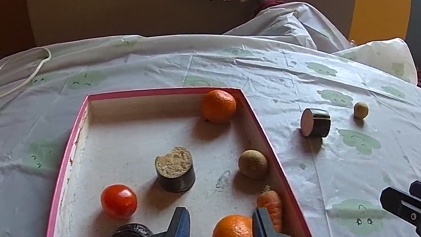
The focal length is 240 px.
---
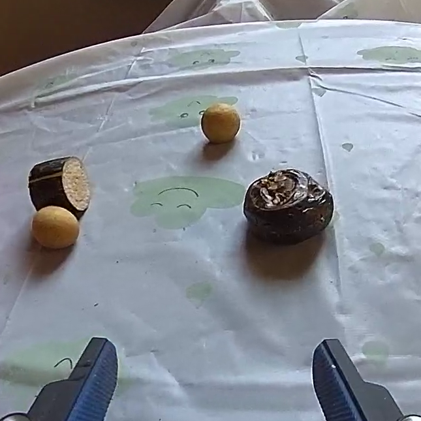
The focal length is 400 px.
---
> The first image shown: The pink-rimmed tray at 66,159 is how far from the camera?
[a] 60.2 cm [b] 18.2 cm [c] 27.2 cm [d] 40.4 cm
[b]
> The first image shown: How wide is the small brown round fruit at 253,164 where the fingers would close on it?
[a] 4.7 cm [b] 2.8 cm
[b]
